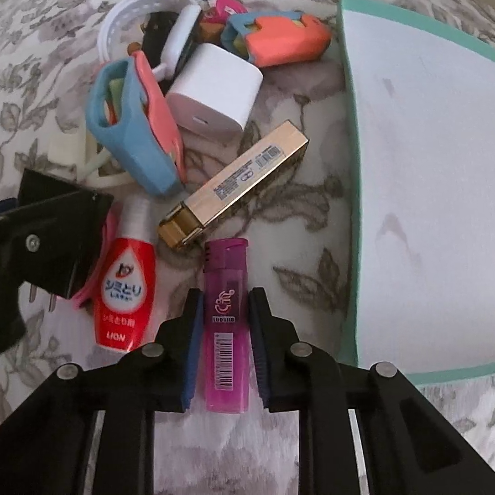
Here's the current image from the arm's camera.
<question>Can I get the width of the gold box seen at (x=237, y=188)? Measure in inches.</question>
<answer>0.6</answer>
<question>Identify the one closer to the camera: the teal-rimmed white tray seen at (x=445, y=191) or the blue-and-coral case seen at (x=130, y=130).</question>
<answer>blue-and-coral case</answer>
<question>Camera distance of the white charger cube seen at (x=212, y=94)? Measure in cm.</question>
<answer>12.5</answer>
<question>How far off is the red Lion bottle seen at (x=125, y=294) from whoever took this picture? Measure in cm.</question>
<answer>11.7</answer>
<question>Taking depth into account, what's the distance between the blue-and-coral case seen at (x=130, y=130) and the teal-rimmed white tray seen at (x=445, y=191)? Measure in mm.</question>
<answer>161</answer>
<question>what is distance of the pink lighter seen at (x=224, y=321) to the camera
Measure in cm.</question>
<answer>10.7</answer>
